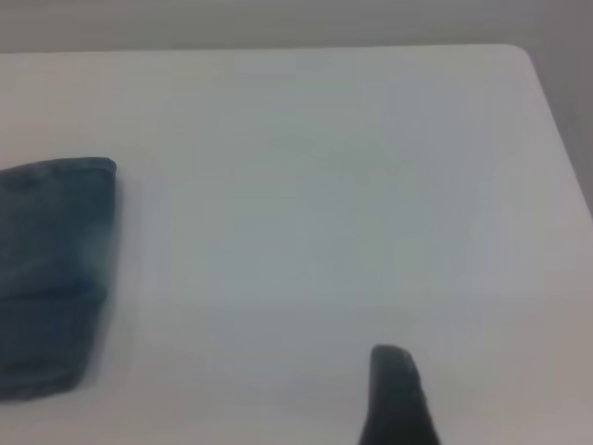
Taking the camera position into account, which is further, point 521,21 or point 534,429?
point 521,21

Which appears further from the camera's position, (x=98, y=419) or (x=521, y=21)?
(x=521, y=21)

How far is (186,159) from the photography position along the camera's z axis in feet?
1.936

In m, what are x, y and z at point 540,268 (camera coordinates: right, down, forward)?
(0.202, 0.038, 0.496)

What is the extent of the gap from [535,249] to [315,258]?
18.6cm

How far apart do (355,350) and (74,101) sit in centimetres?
42.2

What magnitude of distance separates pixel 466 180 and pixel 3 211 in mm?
407

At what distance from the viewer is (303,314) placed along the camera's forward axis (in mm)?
474

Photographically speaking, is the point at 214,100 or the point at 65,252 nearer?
the point at 65,252

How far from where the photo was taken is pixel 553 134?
598mm

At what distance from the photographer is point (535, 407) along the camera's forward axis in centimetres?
42.1

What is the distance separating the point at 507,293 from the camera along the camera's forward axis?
0.481m

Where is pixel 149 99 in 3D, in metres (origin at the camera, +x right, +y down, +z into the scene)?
(-0.161, -0.134, 0.652)

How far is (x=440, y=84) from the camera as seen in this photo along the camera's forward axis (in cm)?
65.5

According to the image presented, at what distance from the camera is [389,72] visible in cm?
67.1

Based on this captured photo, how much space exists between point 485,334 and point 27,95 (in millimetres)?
540

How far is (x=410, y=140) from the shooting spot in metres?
0.599

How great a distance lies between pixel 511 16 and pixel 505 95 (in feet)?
0.472

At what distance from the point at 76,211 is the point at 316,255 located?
203 millimetres

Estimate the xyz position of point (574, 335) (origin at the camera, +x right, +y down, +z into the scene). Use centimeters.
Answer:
(21.2, 8.6, 45.6)

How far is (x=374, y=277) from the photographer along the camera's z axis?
0.495 meters
